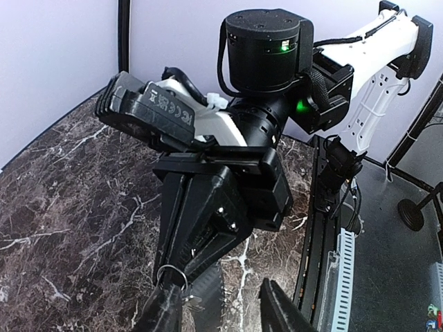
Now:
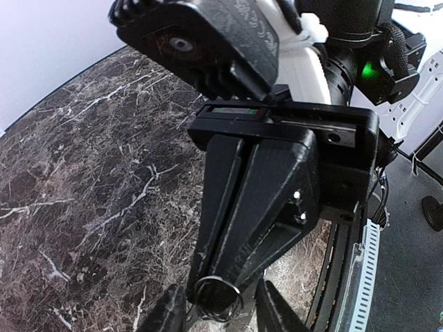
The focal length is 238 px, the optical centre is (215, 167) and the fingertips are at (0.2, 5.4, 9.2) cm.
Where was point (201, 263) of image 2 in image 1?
[160, 258]
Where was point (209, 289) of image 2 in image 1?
[166, 274]
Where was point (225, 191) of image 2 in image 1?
[173, 210]
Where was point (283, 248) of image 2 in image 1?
[222, 249]
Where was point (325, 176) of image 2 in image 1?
[247, 196]
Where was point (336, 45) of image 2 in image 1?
[261, 95]
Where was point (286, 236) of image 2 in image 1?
[225, 241]
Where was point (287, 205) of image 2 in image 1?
[215, 217]
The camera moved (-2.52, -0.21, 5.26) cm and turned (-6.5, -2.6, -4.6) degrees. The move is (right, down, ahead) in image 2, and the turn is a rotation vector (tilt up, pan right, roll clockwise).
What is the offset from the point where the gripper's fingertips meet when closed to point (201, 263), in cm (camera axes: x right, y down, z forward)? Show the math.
In image 1: (160, 258)
Lens distortion: small
Corrected for the turn = (160, 258) rotated by (6.5, 2.6, 4.6) degrees = (167, 224)
Parallax in y = 224 - 263 = -39 px
Pixels from centre = 224 - 167 = 57 px
Depth = (focal length * move down - pixels from centre * move ahead) / parallax = (238 * (-0.21) - 57 * 5.26) / (-39) = (-49.98 - 299.82) / (-39) = -349.8 / (-39) = 9.0 cm
Right of the camera: about -0.6 cm
Down from the camera: about 3.9 cm
From the fingertips = (right, down, depth) - fingertips = (-0.6, 3.9, 9.0) - (0.2, 5.4, 9.2) = (-0.8, -1.5, -0.2) cm
Between the fingers? maybe
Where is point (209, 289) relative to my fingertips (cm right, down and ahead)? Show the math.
In image 1: (166, 274)
Lens distortion: large, but it mostly cancels out here
Corrected for the turn = (166, 274) rotated by (6.5, 2.6, 4.6) degrees = (172, 239)
Parallax in y = 239 - 289 = -50 px
Pixels from centre = 239 - 167 = 72 px
Depth = (focal length * move down - pixels from centre * move ahead) / parallax = (238 * (-0.21) - 72 * 5.26) / (-50) = (-49.98 - 378.72) / (-50) = -428.7 / (-50) = 8.6 cm
Right of the camera: about -0.2 cm
Down from the camera: about 4.9 cm
From the fingertips = (right, down, depth) - fingertips = (-0.2, 4.9, 8.6) - (0.2, 5.4, 9.2) = (-0.4, -0.5, -0.6) cm
Between the fingers? yes
